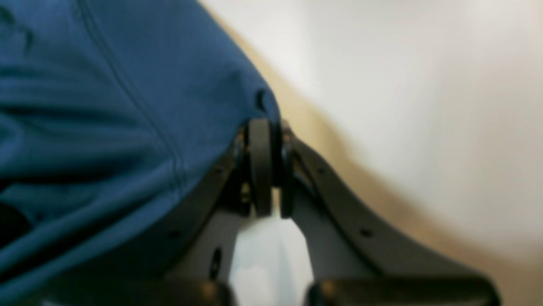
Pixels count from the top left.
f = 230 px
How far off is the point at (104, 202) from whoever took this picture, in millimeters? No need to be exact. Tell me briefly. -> The point at (104, 202) lies at roughly 132 mm from the camera.
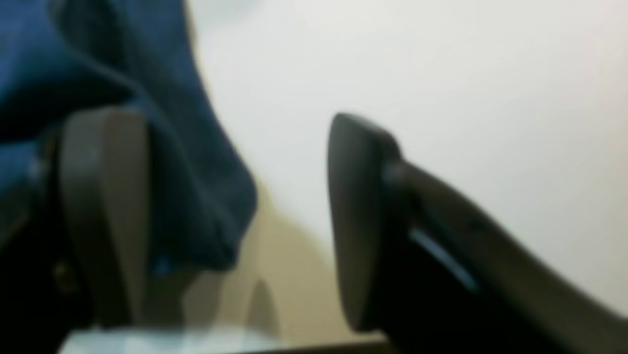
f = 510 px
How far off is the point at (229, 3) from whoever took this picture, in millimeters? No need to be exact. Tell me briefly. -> The point at (229, 3) lies at roughly 170 mm from the camera.
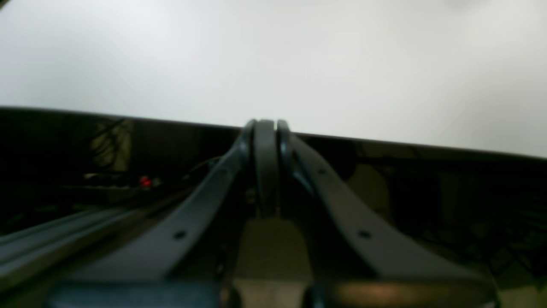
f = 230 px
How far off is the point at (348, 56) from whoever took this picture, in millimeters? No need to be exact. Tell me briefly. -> The point at (348, 56) lies at roughly 160 mm from the camera.
